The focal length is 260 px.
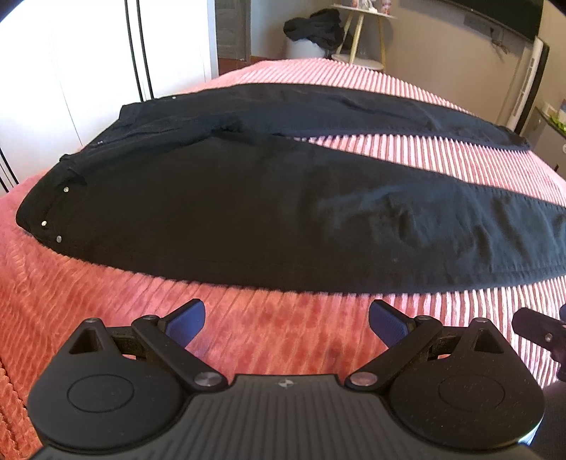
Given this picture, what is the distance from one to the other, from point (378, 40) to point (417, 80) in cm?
46.9

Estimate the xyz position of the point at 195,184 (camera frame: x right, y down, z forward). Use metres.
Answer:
(-0.109, -0.068, 0.305)

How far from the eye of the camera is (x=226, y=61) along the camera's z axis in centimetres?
267.0

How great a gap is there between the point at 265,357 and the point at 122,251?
183 millimetres

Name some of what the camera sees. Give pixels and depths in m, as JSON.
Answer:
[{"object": "ribbed blanket", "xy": [248, 340], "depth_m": 0.200}, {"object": "pants", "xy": [248, 212], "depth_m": 0.281}]

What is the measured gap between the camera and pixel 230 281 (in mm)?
231

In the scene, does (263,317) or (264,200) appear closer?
(263,317)

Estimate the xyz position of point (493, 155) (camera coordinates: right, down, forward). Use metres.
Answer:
(0.422, -0.173, 0.397)

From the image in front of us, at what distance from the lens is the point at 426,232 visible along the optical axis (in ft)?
0.86

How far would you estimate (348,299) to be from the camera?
22.2 cm

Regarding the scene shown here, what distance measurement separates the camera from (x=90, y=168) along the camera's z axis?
29.6cm

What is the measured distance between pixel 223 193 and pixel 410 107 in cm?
45.0

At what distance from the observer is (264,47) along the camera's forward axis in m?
2.44

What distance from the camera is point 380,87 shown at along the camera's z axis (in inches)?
25.06

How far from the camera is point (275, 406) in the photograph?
0.06 metres

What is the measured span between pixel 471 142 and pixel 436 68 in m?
1.81

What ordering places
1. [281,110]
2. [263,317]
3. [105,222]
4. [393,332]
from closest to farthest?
[393,332], [263,317], [105,222], [281,110]

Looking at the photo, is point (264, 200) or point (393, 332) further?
point (264, 200)
